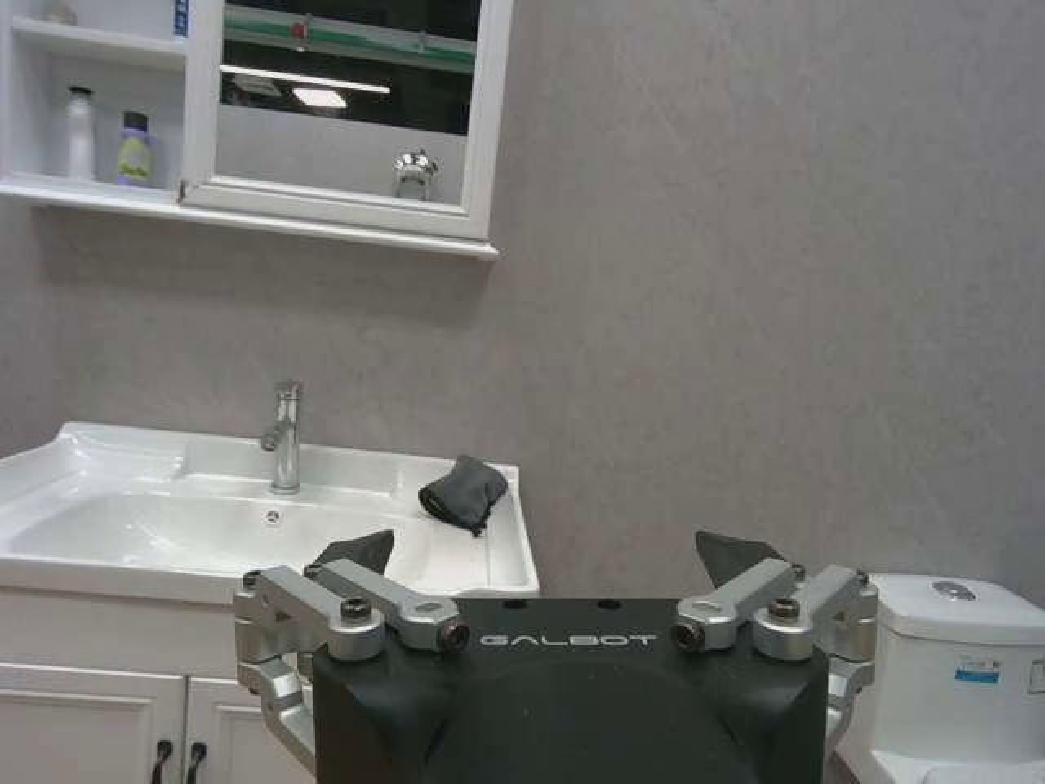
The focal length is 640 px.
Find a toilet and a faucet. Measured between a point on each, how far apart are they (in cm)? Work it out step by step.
Toilet: pixel (952, 711), depth: about 97.9 cm
Faucet: pixel (281, 440), depth: about 99.5 cm
Gap in the image plane: about 113.2 cm
Depth gap = 99.5 - 97.9 = 1.6 cm
Total distance = sqrt(gap in the image plane^2 + depth gap^2) = sqrt(113.2^2 + 1.6^2) = 113.2 cm
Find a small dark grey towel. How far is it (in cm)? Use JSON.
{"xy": [459, 498], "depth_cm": 95.1}
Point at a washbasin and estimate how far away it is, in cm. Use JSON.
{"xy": [110, 510], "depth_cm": 95.2}
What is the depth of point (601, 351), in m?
1.07
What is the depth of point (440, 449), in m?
1.10
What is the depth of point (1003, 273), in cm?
105.6
